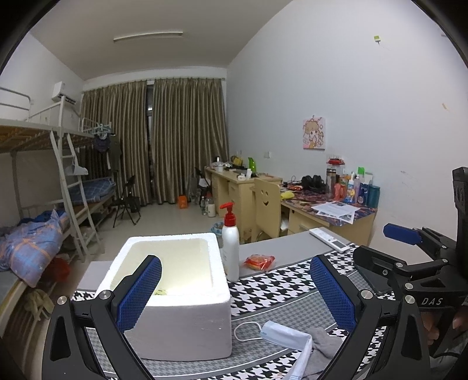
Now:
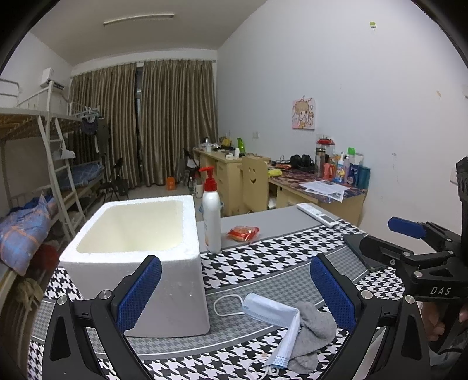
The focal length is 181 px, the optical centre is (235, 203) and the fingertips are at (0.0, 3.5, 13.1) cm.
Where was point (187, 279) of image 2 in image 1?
[219, 317]
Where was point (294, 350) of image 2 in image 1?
[306, 369]
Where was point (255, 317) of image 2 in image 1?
[272, 342]
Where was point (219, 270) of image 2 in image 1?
[238, 298]
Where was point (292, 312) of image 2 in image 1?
[306, 338]
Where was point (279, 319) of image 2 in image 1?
[293, 343]
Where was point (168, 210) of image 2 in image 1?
[192, 248]
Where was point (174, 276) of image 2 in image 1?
[207, 315]
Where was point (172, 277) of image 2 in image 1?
[205, 315]
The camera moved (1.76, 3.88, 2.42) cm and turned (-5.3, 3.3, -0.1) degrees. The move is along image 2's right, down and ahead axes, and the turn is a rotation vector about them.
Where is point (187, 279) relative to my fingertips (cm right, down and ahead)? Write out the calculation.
Same point in image 1: (219, 317)
Lens distortion: too large to triangulate
Estimated depth ≈ 16.3 cm
Right of the camera ≈ -4.8 cm
Down from the camera ≈ 7.5 cm
Offset = (right, down, depth) - fingertips = (-4.8, 7.5, 16.3) - (0.0, 3.5, 13.1) = (-4.8, 4.0, 3.2) cm
Between the fingers? no
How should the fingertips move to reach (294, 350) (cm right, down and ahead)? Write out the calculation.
Same point in image 1: (306, 369)
Lens distortion: too large to triangulate
Estimated depth ≈ 17.1 cm
Right of the camera ≈ 7.8 cm
Down from the camera ≈ 19.5 cm
Offset = (right, down, depth) - fingertips = (7.8, 19.5, 17.1) - (0.0, 3.5, 13.1) = (7.8, 16.0, 4.0) cm
Between the fingers? no
